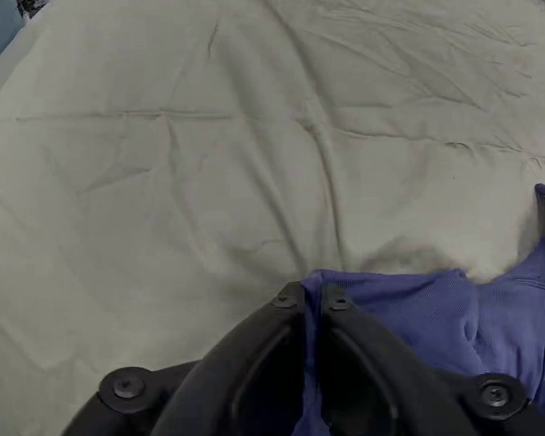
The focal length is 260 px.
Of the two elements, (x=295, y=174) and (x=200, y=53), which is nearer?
(x=295, y=174)

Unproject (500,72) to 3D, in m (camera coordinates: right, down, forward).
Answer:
(0.188, -0.116, 0.129)

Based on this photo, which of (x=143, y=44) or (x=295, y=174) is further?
(x=143, y=44)

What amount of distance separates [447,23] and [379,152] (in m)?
0.186

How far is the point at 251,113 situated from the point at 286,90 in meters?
0.025

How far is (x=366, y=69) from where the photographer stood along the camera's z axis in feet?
0.432

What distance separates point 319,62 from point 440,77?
8.6 cm

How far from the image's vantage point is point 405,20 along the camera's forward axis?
152mm

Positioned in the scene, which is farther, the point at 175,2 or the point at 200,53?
the point at 175,2

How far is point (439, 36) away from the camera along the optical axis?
0.473 ft

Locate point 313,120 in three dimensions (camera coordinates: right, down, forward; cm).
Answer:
(2.0, -4.9, 12.2)

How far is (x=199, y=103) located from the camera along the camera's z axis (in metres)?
0.130

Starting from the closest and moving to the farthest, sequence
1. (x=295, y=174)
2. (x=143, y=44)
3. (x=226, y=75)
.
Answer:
1. (x=295, y=174)
2. (x=226, y=75)
3. (x=143, y=44)

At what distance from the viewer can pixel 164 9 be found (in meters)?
0.174

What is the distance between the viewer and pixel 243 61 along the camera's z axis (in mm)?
139

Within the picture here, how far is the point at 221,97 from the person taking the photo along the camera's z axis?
0.429ft

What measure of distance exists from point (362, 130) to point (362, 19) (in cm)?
11.9

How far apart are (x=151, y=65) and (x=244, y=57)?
0.069m

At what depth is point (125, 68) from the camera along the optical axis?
0.148m

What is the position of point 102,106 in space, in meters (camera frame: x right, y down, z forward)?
(-0.117, -0.066, 0.137)

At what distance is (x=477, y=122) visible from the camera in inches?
4.57

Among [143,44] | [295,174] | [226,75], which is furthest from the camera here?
[143,44]

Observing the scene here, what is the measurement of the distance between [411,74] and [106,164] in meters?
0.193
